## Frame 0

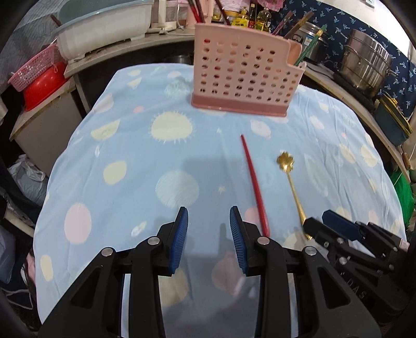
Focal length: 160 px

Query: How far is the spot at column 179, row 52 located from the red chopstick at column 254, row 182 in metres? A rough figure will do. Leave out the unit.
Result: 0.78
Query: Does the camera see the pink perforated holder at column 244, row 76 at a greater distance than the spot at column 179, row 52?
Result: No.
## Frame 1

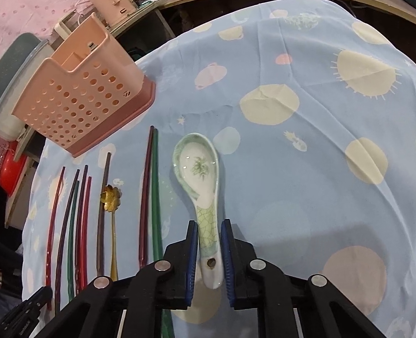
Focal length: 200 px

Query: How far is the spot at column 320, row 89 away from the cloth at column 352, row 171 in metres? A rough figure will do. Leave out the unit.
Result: 0.08
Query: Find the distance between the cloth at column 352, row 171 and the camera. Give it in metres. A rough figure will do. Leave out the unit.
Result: 0.11
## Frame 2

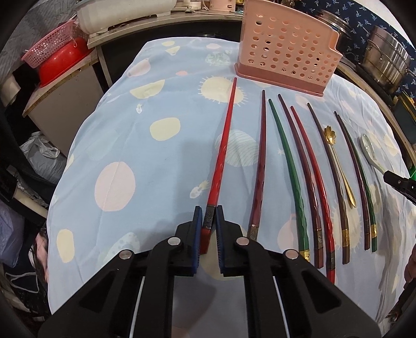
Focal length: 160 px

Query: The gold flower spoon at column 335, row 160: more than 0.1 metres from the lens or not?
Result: Yes.
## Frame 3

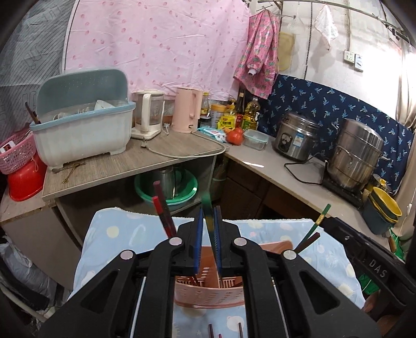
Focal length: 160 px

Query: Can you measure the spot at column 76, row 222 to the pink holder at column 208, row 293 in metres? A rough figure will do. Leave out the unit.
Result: 0.75
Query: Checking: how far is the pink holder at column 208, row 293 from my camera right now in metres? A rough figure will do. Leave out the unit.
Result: 0.17
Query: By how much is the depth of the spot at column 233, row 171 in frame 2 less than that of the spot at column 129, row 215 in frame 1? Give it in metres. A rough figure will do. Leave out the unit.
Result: 0.03
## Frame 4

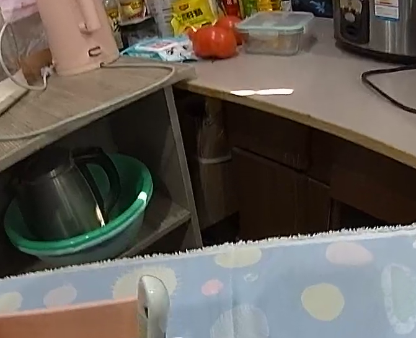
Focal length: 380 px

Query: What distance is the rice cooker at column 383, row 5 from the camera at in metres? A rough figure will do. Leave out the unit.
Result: 0.65
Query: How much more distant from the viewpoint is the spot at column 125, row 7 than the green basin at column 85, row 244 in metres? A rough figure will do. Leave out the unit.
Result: 0.27
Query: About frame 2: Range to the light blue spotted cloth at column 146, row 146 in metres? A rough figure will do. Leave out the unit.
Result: 0.15
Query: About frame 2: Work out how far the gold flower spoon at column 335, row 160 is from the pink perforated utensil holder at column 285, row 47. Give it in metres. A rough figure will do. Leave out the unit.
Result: 0.19
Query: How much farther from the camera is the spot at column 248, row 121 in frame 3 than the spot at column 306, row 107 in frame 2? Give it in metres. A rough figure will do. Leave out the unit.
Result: 0.82
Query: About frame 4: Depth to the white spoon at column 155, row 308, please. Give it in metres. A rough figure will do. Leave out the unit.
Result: 0.10
